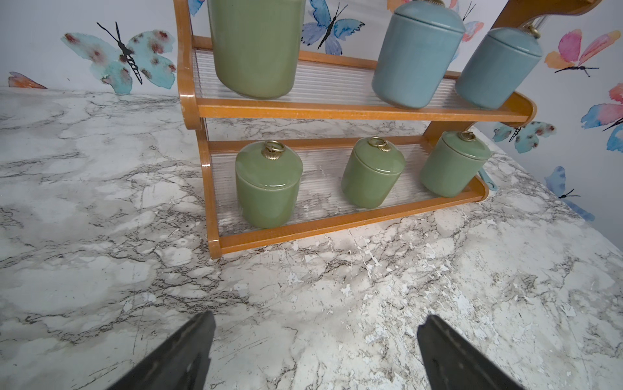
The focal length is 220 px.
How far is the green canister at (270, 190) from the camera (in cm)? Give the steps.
Real size ≈ 9.6 cm
Edges: (267, 140), (273, 227)
Size in the image = √((273 - 267)² + (227 - 140)²) = 87 px
Distance from the camera = focal length · real size / size in the image = 220 · 9.6 / 87 = 24.3 cm
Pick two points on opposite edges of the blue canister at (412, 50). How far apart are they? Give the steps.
Real size ≈ 7.1 cm
Edges: (385, 37), (447, 67)
Size in the image = √((447 - 385)² + (67 - 37)²) = 69 px
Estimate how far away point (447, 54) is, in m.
0.22
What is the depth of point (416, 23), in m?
0.20
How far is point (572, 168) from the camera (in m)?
0.55
